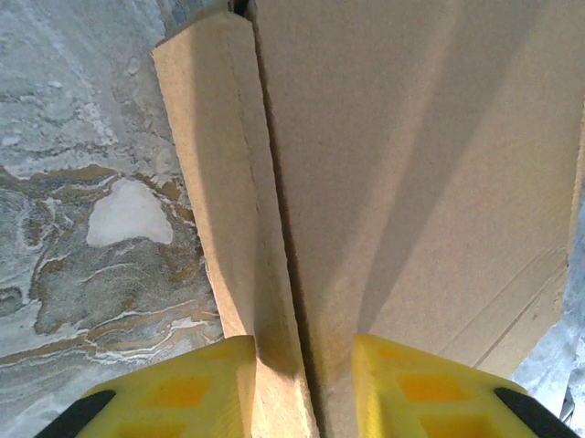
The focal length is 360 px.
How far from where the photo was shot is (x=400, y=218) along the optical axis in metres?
0.112

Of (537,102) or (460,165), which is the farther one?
(537,102)

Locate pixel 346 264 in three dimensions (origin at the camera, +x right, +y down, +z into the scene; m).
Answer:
(0.014, 0.012, 0.099)

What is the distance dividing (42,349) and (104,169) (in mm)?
46

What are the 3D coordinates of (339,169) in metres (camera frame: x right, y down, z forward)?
(0.011, -0.013, 0.091)

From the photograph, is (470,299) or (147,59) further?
(470,299)

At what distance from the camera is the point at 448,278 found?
0.139 metres

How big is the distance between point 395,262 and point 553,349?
42.3cm

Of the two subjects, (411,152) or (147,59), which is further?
(411,152)

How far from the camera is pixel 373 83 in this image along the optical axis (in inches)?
3.65

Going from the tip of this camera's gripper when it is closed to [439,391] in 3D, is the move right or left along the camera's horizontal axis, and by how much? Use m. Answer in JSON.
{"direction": "right", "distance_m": 0.024}

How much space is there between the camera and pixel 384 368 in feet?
0.230

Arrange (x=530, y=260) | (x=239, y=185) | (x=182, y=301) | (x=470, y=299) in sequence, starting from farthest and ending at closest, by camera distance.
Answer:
(x=530, y=260) > (x=470, y=299) > (x=182, y=301) > (x=239, y=185)

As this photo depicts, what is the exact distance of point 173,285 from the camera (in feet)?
0.342

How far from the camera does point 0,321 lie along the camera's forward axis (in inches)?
3.15

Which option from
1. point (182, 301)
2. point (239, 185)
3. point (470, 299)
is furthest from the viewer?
point (470, 299)

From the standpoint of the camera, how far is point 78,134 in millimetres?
83

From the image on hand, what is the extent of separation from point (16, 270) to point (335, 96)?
0.273ft

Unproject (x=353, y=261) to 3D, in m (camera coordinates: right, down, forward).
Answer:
(0.016, 0.012, 0.101)

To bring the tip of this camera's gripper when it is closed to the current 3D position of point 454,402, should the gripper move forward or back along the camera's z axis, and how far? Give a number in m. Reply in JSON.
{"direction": "back", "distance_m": 0.034}

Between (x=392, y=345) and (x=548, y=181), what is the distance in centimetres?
16.7

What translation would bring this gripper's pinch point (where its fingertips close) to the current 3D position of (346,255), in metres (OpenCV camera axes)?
(0.012, -0.025, 0.005)

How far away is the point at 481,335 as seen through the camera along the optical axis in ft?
0.555

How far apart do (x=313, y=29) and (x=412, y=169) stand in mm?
53

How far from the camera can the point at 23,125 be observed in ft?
0.249

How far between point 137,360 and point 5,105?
0.072m

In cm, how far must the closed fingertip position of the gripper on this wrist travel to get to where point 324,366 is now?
1.1
